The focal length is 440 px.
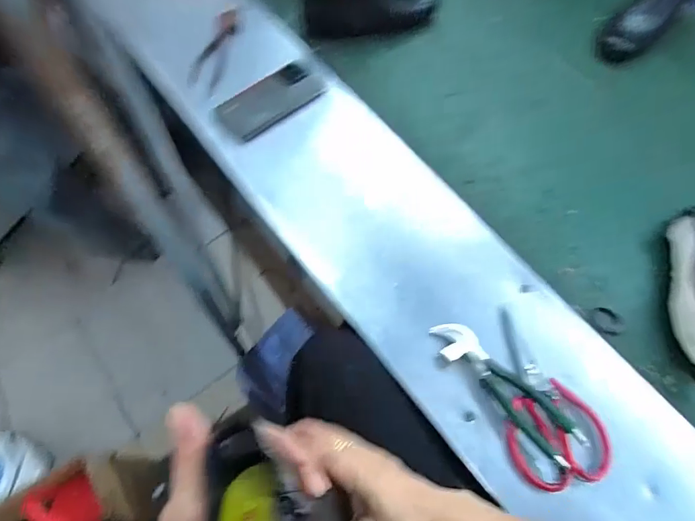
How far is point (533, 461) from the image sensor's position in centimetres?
47.4

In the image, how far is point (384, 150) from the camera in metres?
0.639

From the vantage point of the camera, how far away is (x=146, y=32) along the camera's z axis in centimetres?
76.8

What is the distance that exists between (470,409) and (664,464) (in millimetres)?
207

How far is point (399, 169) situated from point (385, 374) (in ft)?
0.934

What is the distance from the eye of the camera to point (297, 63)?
0.729 meters

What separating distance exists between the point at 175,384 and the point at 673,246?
1.203 m

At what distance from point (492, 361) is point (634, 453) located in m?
0.172

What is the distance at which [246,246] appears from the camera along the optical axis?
4.364 ft

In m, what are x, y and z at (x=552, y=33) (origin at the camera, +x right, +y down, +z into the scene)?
(0.401, -0.442, 0.858)

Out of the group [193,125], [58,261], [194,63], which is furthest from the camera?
[58,261]

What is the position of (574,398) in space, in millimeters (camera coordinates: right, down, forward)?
(255, 155, 494)

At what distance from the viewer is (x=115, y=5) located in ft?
2.568

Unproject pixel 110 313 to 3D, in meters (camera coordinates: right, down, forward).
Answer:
(-0.725, 0.161, 1.348)

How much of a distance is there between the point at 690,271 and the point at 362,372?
445 mm

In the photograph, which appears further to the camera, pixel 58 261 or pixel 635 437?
pixel 58 261

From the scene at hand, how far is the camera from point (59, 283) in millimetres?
1370

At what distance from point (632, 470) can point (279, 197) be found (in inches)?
20.66

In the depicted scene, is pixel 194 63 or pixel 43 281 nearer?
pixel 194 63

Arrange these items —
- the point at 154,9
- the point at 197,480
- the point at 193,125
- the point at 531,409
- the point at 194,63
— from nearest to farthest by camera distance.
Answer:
the point at 197,480 < the point at 531,409 < the point at 193,125 < the point at 194,63 < the point at 154,9

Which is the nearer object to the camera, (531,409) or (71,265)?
(531,409)

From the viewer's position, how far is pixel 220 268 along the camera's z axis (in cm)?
133.0

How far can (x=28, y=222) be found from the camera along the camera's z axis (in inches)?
51.61
